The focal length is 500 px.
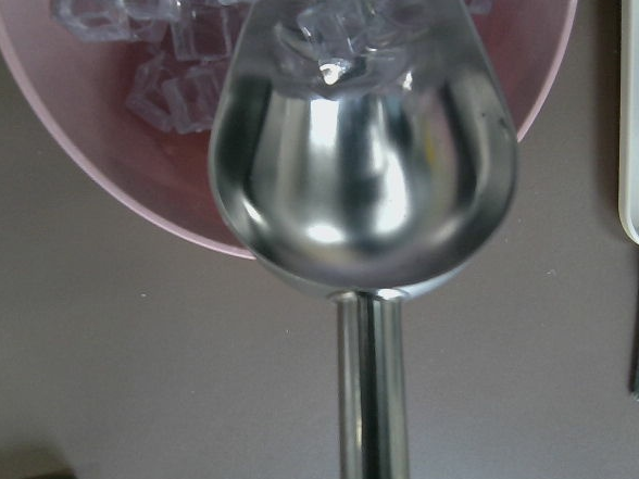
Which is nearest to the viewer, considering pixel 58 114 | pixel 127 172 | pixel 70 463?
pixel 58 114

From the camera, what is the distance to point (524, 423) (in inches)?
13.25

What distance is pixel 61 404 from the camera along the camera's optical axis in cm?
27.8

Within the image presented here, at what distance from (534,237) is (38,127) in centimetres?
28.0

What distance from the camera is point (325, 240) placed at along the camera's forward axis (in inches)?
4.83

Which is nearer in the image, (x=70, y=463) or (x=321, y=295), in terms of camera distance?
(x=321, y=295)

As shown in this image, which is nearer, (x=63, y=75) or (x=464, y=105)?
(x=464, y=105)

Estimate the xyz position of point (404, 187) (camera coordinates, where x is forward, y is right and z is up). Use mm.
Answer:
(125, 21, 13)

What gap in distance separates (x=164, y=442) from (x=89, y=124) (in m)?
0.193

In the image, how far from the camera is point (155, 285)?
273 mm

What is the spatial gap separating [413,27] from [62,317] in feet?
0.752

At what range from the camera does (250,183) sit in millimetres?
129

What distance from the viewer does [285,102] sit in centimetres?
13.0

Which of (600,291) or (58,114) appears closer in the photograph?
(58,114)

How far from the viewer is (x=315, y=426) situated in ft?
1.012

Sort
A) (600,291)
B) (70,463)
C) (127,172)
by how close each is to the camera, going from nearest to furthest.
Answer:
(127,172), (70,463), (600,291)

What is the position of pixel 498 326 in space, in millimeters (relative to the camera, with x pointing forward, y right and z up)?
(316, 113, -55)

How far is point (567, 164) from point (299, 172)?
0.235 meters

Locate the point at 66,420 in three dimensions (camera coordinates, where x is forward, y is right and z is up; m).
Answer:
(0.280, -0.140, -0.101)

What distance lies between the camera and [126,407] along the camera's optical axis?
0.934 ft

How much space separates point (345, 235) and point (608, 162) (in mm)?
254

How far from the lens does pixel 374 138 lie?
4.96 inches

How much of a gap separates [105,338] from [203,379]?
0.191ft
